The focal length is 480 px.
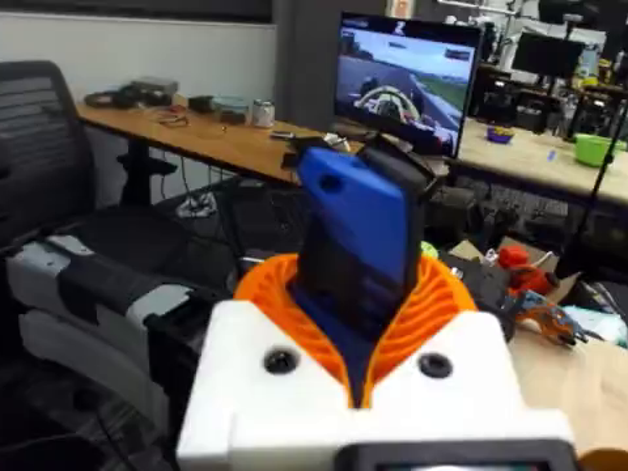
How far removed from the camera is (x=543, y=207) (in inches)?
120.05

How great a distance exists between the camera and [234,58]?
9.175ft

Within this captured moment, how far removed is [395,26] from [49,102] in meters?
1.18

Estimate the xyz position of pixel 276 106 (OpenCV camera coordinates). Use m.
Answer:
(-0.250, -0.877, 3.257)

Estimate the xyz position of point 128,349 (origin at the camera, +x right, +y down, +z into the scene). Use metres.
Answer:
(-0.155, 0.096, 0.413)

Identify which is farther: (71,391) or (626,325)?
(71,391)

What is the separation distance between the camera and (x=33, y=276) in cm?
44.5

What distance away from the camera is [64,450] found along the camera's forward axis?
57.61 inches

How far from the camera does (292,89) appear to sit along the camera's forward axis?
3.15 m

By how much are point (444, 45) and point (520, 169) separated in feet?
3.02

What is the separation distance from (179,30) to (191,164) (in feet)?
2.37

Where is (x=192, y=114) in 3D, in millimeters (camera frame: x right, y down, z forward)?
(-506, -510, 2037)

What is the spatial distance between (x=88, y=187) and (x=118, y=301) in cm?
157.9

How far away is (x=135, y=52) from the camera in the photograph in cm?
223.5

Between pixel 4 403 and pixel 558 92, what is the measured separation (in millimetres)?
5254

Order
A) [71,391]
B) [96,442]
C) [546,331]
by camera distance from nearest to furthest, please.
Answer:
1. [546,331]
2. [96,442]
3. [71,391]

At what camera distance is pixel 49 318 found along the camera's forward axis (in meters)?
0.46

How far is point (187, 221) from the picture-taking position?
108.60 inches

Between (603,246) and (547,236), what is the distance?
375mm

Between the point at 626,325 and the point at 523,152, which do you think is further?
the point at 523,152

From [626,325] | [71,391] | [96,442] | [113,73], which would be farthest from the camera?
[113,73]

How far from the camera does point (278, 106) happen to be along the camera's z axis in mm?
3254
